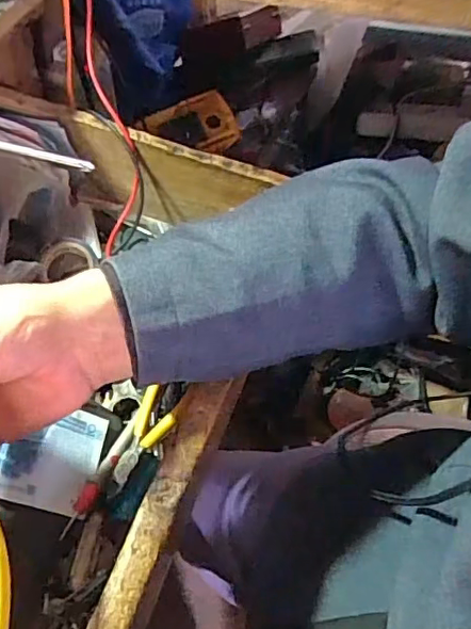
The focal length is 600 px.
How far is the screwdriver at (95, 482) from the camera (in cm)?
40.4
